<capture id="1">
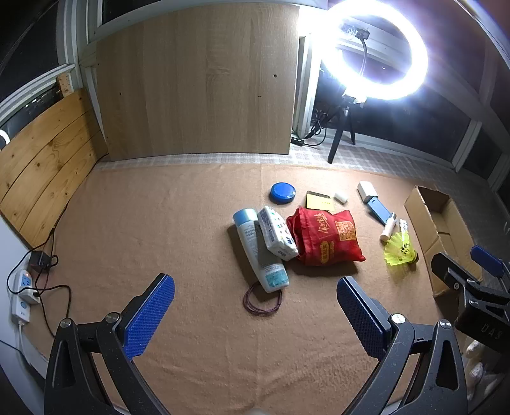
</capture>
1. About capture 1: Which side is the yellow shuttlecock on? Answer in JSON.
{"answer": "right"}
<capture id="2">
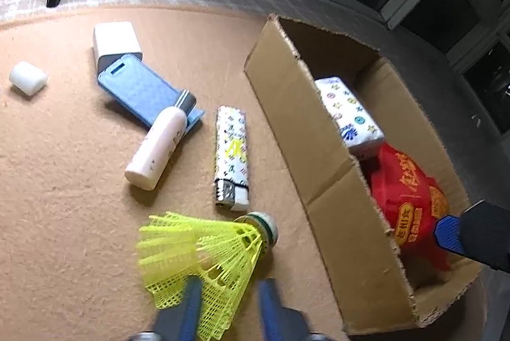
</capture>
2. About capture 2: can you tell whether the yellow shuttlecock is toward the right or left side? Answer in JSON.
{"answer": "left"}
